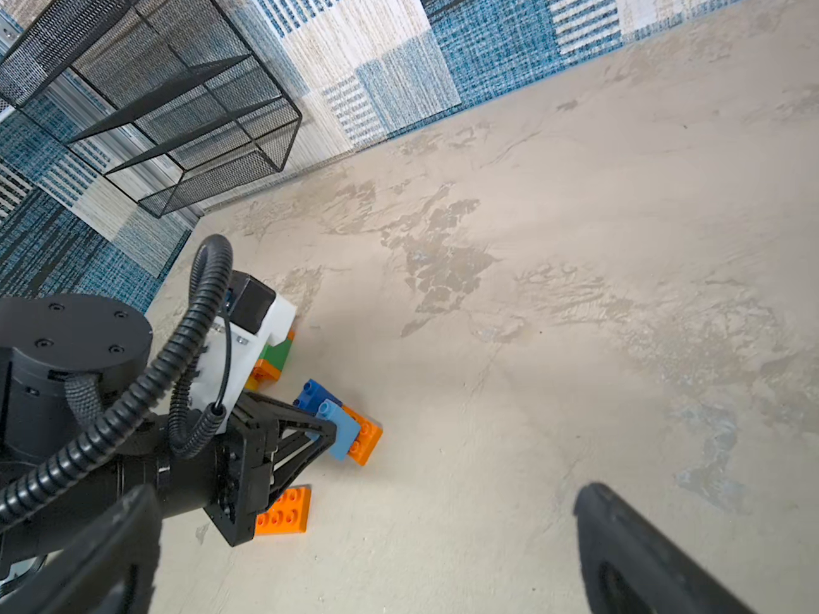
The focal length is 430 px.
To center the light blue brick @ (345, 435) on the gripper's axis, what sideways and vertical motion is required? Left 2.2 cm; down 19.2 cm.
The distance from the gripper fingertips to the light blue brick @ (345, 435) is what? 28.4 cm.
